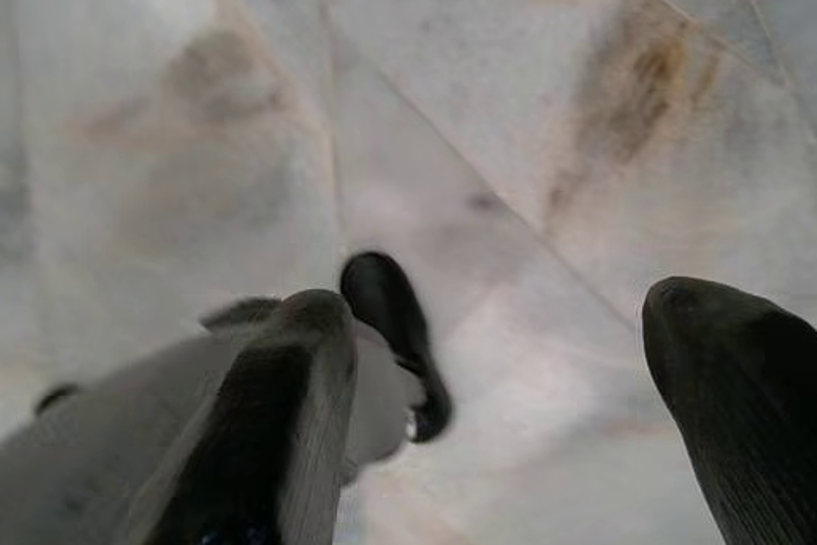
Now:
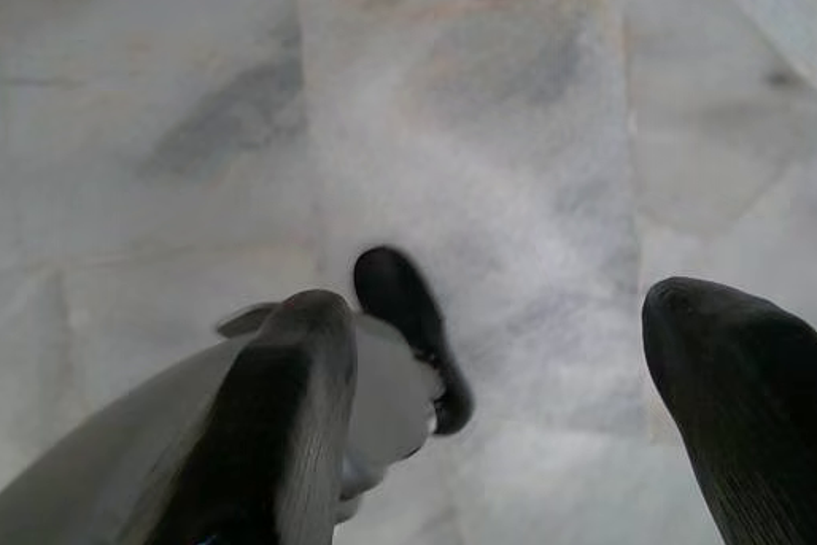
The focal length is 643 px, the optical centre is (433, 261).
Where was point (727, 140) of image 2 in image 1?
[436, 261]
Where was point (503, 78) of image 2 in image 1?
[220, 203]
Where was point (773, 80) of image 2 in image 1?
[476, 203]
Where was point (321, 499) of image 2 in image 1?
on the gripper
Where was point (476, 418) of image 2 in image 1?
hidden
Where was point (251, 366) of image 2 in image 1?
on the gripper
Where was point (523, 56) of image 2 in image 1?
[239, 182]
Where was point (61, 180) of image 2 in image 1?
out of view
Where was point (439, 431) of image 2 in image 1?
out of view
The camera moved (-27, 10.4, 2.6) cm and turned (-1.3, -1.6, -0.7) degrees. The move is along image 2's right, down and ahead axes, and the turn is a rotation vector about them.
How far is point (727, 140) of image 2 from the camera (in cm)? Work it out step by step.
Same point in image 1: (436, 261)
Lens distortion: small
Without the rotation = (436, 261) rotated by (1.3, 1.6, 0.7) degrees = (454, 247)
Shift in x = 454 - 727 = -273 px
Pixels from centre = 454 - 433 = 21 px
Depth = (focal length * move right - pixels from centre * move ahead) / shift = (643 * (-27) - 21 * 2.6) / (-273) = (-17361 - 54.6) / (-273) = -17415.6 / (-273) = 63.8 cm
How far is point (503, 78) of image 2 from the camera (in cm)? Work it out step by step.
Same point in image 1: (220, 203)
Lens distortion: small
Without the rotation = (220, 203) rotated by (1.3, 1.6, 0.7) degrees = (240, 186)
Shift in x = 240 - 503 = -263 px
Pixels from centre = 240 - 433 = -193 px
Depth = (focal length * move right - pixels from centre * move ahead) / shift = (643 * (-27) - (-193) * 2.6) / (-263) = (-17361 - (-501.8)) / (-263) = -16859.2 / (-263) = 64.1 cm
